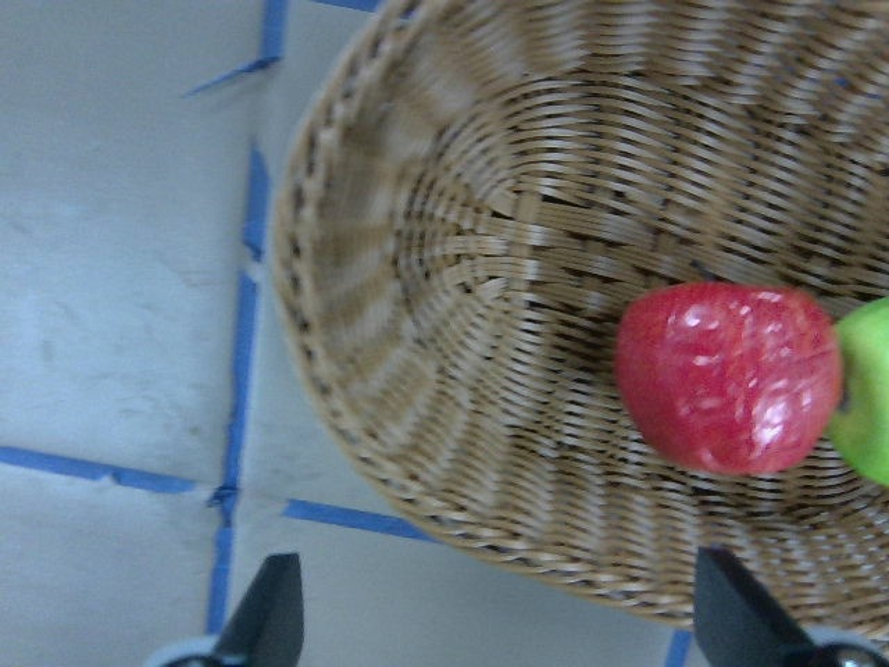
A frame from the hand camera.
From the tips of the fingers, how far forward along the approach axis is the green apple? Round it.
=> About 9 centimetres.
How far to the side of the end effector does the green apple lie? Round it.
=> Right: 15 centimetres.
